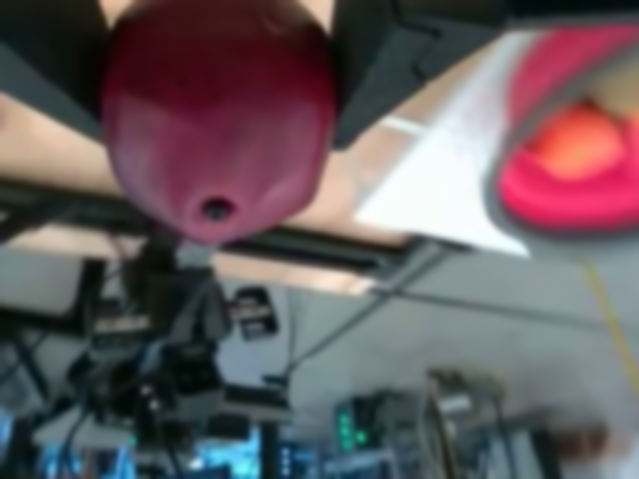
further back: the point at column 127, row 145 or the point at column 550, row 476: the point at column 550, row 476
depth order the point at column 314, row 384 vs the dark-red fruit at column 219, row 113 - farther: the point at column 314, row 384
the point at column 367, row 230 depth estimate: 0.77 metres
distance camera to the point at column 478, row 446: 5.38 metres
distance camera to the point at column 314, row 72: 0.09 metres
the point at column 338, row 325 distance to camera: 3.56 metres
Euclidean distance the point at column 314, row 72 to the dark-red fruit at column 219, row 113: 0.02 metres
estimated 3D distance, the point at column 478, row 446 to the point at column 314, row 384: 1.89 metres
